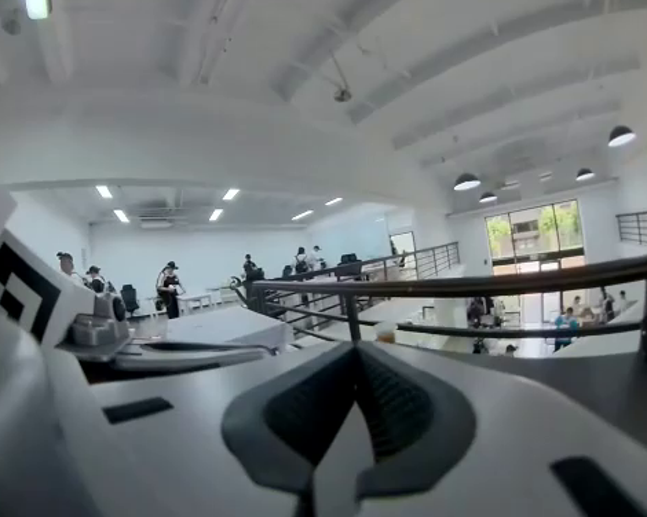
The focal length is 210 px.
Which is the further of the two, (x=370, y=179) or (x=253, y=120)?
(x=370, y=179)

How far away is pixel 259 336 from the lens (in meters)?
1.386

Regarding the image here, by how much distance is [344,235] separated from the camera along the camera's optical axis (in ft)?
19.899

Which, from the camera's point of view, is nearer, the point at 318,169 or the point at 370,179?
the point at 318,169

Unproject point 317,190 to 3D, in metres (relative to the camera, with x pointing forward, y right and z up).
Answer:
(3.159, -0.114, 1.057)

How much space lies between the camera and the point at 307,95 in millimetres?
2660

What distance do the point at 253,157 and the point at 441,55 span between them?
3.107 metres

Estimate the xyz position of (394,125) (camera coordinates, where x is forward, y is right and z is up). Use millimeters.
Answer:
(3689, 1420, 2795)

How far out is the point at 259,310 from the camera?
7.763ft

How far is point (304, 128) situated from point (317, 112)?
1.371ft

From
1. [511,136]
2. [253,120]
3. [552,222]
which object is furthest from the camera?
[552,222]

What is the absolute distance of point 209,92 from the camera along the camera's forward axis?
2000 millimetres

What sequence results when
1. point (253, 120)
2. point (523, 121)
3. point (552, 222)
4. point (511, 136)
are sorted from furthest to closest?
point (552, 222), point (511, 136), point (523, 121), point (253, 120)

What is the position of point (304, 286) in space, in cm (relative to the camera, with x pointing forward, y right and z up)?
(159.4, -14.2, -21.4)

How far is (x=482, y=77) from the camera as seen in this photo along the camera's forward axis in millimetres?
2091

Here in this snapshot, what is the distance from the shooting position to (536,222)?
4.060 metres

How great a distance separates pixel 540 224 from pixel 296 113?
6825 millimetres

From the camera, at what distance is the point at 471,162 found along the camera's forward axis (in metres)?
4.717

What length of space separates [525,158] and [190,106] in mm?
7473

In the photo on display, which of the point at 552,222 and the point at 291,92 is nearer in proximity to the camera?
the point at 291,92

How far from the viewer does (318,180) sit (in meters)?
3.107

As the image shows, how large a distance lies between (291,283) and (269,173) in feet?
5.205

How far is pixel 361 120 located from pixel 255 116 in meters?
2.004
